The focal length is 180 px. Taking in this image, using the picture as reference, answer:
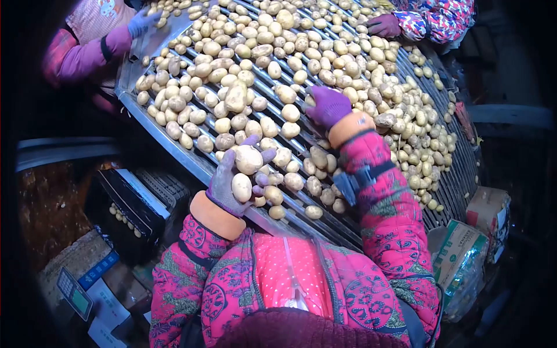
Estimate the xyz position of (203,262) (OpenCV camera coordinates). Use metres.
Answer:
(-0.159, 0.162, 0.283)

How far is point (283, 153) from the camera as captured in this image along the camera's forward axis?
1.346 ft

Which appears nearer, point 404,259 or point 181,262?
point 404,259

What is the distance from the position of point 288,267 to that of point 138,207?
28.93 inches

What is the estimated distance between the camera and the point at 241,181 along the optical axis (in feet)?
0.950

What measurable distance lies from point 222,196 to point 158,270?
20.6cm

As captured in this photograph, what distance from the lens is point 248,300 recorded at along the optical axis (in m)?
0.179

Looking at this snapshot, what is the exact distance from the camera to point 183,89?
348 millimetres

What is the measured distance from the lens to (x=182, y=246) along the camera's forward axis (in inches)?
11.24

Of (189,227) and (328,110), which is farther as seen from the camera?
(328,110)

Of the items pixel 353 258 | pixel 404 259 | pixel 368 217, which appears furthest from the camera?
pixel 368 217

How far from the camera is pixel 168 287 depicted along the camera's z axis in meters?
0.209

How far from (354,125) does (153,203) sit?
0.912 metres

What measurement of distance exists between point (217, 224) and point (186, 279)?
130 mm

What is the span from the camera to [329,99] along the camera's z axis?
332 millimetres

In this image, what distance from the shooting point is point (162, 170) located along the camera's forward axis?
0.988m

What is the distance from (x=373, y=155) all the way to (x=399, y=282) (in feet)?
0.704

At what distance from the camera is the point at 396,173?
0.273 m

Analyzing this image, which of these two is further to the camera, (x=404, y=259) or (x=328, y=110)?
(x=328, y=110)

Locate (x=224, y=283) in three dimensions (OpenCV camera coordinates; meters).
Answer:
(-0.084, 0.143, 0.198)

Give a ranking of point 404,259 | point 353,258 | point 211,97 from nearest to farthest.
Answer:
point 404,259
point 353,258
point 211,97

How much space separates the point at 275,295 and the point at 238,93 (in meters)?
0.377

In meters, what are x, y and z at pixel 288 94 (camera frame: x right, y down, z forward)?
(0.002, -0.196, 0.395)
